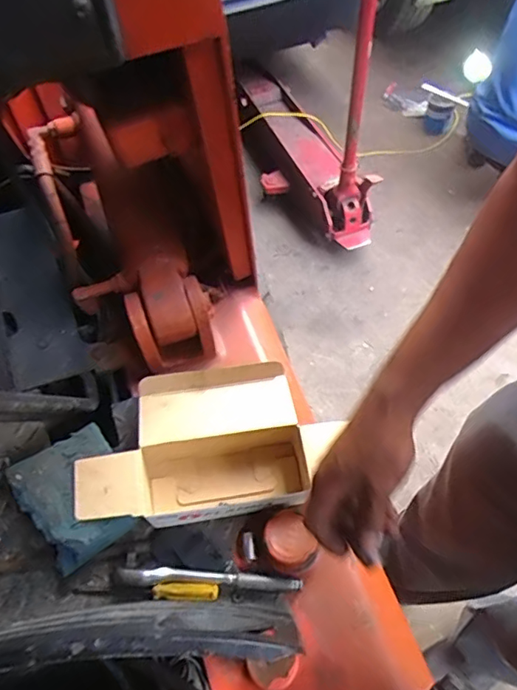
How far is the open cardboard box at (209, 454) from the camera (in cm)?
60.0
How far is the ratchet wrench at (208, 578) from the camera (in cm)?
54.4
